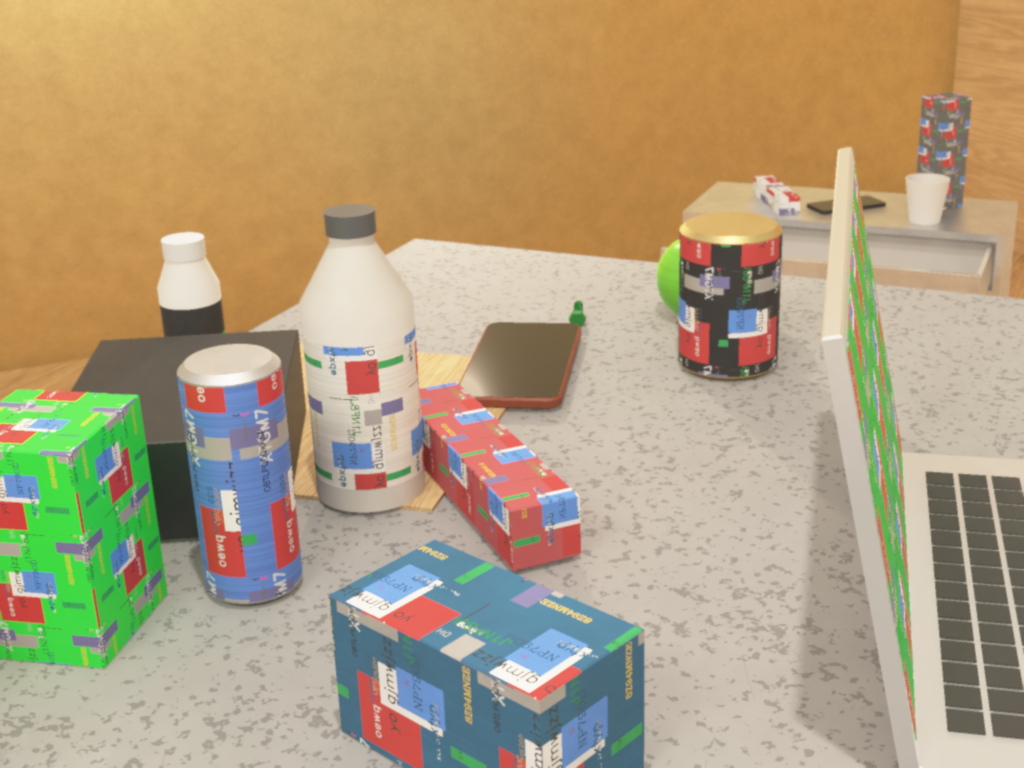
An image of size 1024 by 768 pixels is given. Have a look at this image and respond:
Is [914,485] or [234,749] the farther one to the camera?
[914,485]

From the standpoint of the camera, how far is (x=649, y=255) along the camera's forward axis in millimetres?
4339

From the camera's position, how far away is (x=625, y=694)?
0.582 meters

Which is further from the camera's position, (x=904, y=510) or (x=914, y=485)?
(x=914, y=485)

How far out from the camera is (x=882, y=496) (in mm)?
605

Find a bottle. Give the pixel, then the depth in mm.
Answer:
(361, 371), 808 mm

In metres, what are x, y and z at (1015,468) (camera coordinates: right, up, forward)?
(0.306, -0.051, 0.846)

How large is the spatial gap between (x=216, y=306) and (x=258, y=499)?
318 mm

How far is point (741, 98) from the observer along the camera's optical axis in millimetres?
4270

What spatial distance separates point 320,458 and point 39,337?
3.115m

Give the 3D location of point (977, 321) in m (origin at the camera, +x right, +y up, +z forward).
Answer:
(0.375, 0.050, 1.123)

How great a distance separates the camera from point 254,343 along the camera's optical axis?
94.3 centimetres

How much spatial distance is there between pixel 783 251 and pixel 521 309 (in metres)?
1.763

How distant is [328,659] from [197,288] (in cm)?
38.4

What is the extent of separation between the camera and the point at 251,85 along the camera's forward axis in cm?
371.4

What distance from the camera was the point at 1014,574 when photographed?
72.9 centimetres

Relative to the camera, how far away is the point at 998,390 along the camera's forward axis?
3.248ft

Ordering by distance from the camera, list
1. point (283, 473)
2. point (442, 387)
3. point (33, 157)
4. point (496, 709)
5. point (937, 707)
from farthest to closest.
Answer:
point (33, 157), point (442, 387), point (283, 473), point (937, 707), point (496, 709)
